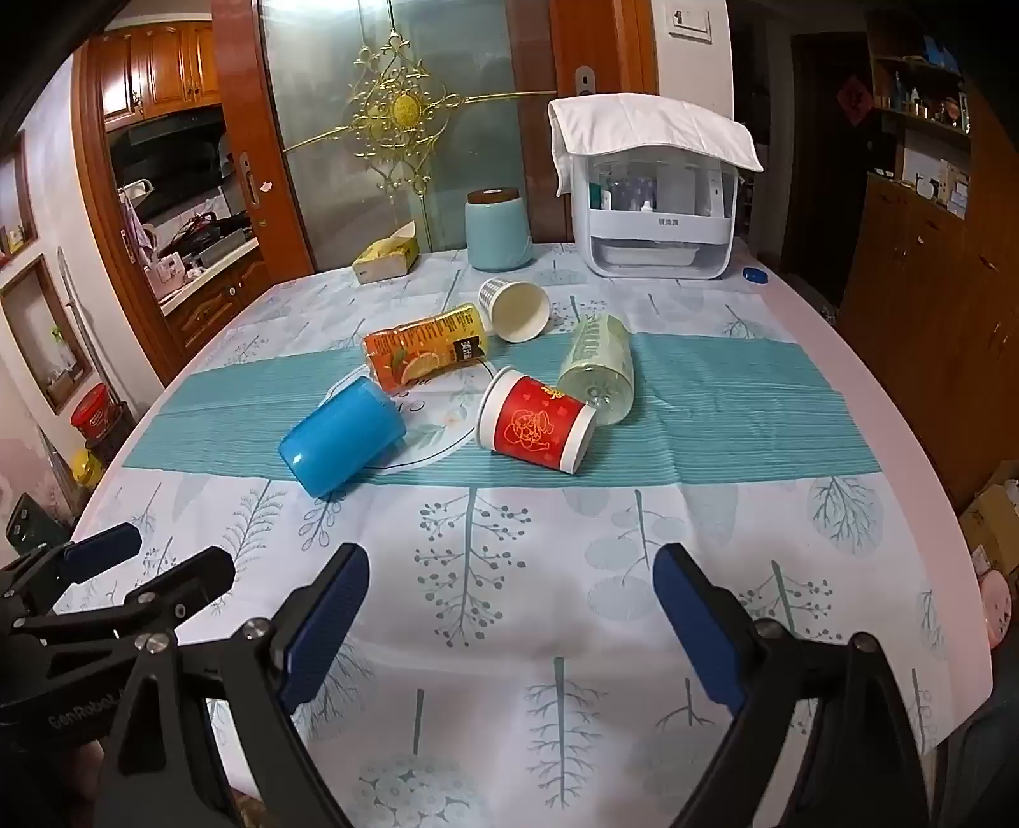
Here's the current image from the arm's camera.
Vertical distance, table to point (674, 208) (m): 0.117
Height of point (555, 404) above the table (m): 0.056
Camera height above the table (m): 0.237
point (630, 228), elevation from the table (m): 0.089
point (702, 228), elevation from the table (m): 0.096
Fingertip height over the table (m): 0.120
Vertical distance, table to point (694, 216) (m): 0.114
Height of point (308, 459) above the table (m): 0.045
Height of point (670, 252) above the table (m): 0.045
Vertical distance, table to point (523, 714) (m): 0.000
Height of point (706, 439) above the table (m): 0.000
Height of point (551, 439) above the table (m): 0.042
